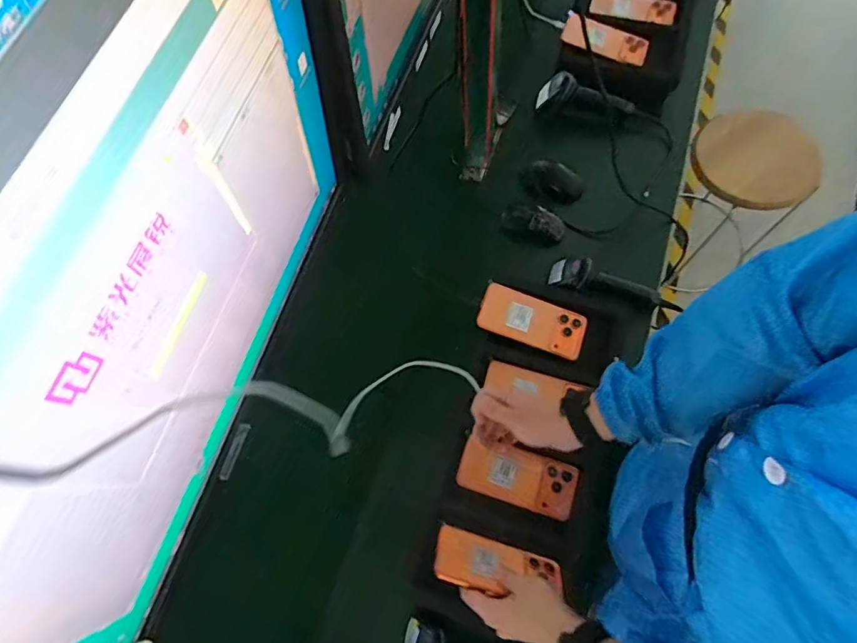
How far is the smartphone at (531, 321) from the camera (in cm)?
73.7
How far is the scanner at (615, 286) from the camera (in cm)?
76.8
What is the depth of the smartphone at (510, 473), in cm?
67.8
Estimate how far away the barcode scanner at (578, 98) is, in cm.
89.1
